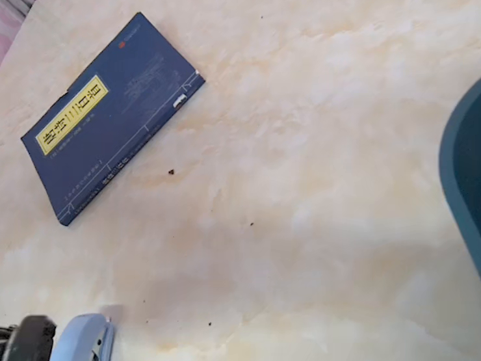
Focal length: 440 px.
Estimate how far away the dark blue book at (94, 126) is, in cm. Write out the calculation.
True size ≈ 18.4 cm
Edge pixels: (42, 182), (172, 46)
Apparent size = √((172 − 42)² + (182 − 46)²) = 188 px
Depth = focal length × true size ÷ apparent size = 440 × 18.4 ÷ 188 = 43.1 cm
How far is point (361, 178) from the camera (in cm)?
27.7
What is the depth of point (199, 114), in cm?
38.9
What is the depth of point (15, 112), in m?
0.594
